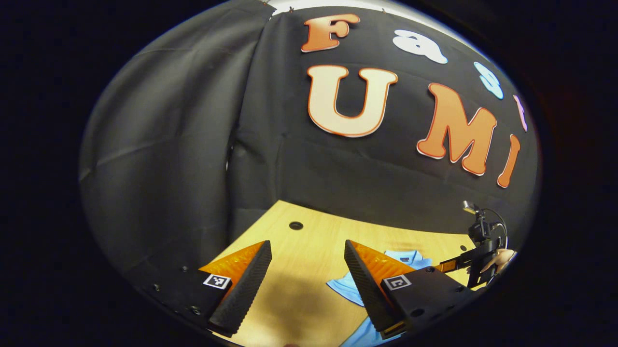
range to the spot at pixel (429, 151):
15 inches.
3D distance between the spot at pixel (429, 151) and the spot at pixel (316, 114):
17 inches.
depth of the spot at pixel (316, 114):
22 inches.
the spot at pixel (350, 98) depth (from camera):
19 inches.
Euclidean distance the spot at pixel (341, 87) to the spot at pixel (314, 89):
4 inches.
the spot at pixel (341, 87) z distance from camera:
19 inches.
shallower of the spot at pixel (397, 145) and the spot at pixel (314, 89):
The spot at pixel (397, 145).
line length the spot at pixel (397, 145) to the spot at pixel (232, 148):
24 inches.
